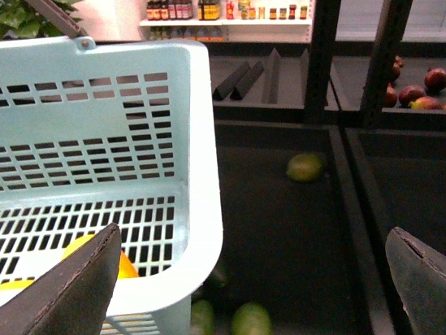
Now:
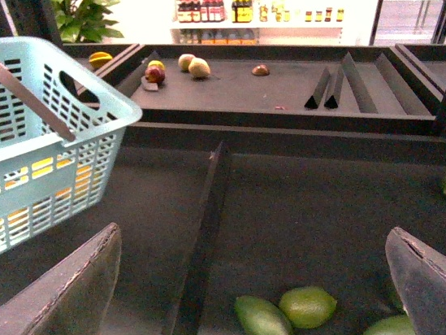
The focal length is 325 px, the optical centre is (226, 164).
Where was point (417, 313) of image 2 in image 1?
on the gripper
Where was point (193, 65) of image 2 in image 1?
hidden
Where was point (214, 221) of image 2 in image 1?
hidden
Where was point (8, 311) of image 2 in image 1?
on the gripper
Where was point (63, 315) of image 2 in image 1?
on the gripper
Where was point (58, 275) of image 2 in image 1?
on the gripper
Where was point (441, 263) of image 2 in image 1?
on the gripper
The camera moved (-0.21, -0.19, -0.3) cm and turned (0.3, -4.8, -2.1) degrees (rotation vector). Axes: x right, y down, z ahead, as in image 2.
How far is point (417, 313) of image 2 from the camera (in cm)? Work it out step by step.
In image 1: it moves with the camera, so can't triangulate
Estimated depth ≈ 8.5 cm
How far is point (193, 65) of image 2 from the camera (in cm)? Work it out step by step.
In image 1: hidden, so can't triangulate
Estimated depth ≈ 129.1 cm
